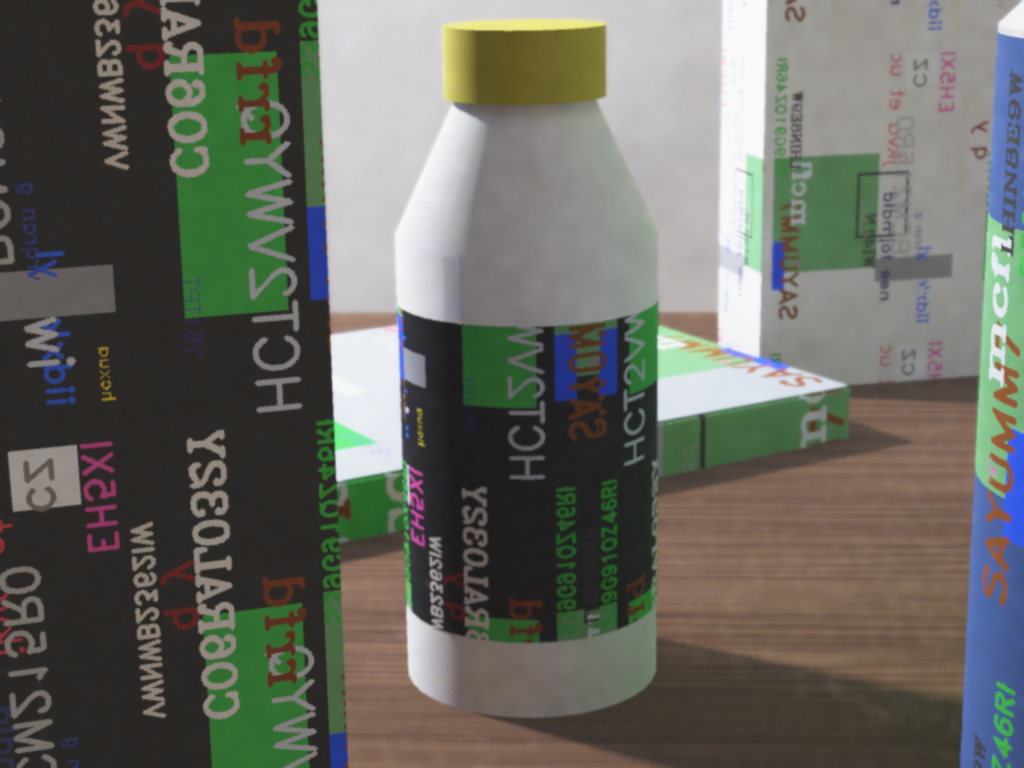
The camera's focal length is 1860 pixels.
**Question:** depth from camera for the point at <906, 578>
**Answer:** around 41.5 cm

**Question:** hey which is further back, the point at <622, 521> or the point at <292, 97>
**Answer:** the point at <622, 521>

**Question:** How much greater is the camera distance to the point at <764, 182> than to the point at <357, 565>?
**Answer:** around 12.5 cm

